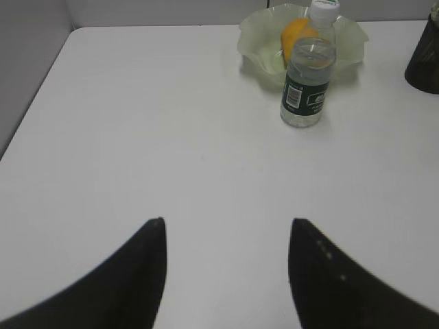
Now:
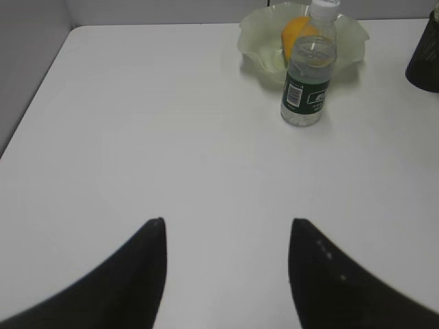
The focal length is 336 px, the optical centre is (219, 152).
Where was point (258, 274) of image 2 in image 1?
[258, 275]
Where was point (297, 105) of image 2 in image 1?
[296, 106]
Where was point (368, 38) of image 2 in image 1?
[367, 39]
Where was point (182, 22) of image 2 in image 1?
[182, 23]
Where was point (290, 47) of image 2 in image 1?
[290, 49]
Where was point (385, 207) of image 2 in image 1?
[384, 208]
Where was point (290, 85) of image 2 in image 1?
[290, 86]
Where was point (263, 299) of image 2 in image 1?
[263, 300]
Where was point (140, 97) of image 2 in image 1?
[140, 98]
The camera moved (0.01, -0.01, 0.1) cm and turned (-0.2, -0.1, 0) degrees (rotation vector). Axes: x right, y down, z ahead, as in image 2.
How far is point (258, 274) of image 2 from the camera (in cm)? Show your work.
Same point in image 1: (258, 275)
Lens distortion: small
Without the rotation = (258, 275) rotated by (0.2, 0.1, 0) degrees = (259, 274)
Shift in x = 259 − 258 = 1 px, too small to triangulate
Depth by eye ≈ 34.2 cm
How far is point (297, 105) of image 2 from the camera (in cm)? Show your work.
Same point in image 1: (296, 106)
Lens distortion: small
Without the rotation = (296, 106) rotated by (0.2, 0.1, 0) degrees = (297, 105)
Shift in x = 297 − 297 = 0 px, too small to triangulate
Depth by eye ≈ 45.5 cm
